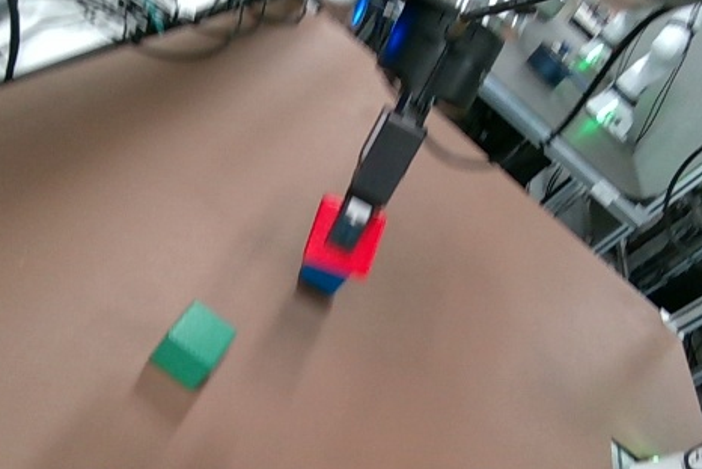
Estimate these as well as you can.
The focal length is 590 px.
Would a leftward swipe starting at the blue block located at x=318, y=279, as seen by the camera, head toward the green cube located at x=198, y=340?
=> yes
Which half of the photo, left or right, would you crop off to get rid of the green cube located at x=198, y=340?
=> left
